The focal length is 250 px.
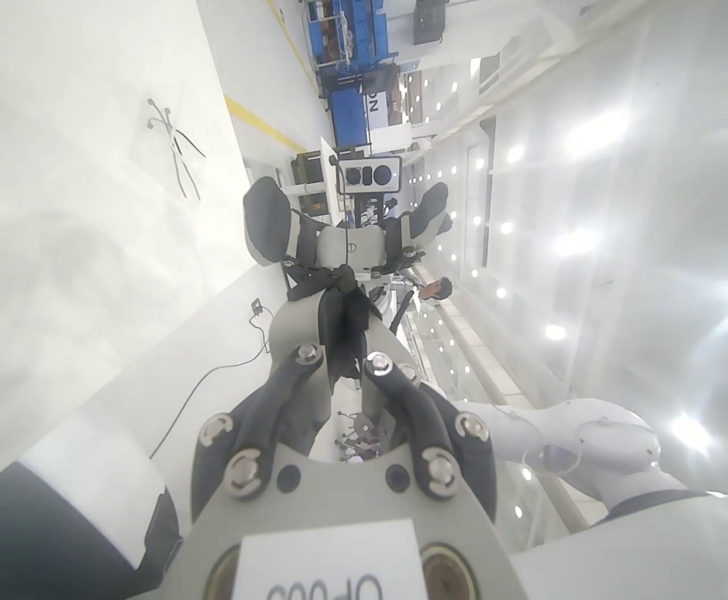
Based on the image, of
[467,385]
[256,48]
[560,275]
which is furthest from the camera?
[467,385]

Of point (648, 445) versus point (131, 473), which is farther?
point (131, 473)

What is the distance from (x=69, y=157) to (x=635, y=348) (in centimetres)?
533.3

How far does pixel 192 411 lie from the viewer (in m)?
1.15

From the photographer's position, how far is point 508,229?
202.49 inches

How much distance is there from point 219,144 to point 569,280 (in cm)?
538.6

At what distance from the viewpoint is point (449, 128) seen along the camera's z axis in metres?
5.88

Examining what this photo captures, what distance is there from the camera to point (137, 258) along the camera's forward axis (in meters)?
0.24

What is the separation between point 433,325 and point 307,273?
666.3 cm

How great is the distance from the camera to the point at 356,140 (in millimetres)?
5089

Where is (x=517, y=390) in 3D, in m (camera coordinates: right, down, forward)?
(3.325, 1.835, 5.031)

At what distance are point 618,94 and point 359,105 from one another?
12.819 ft

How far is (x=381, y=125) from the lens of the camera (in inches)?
214.82

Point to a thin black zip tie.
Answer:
(342, 280)

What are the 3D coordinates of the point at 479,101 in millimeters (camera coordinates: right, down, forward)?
(2582, -3921, 5056)

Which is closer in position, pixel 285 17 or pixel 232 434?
pixel 232 434

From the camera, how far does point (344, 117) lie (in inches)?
196.41

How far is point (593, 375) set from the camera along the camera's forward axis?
3.94m
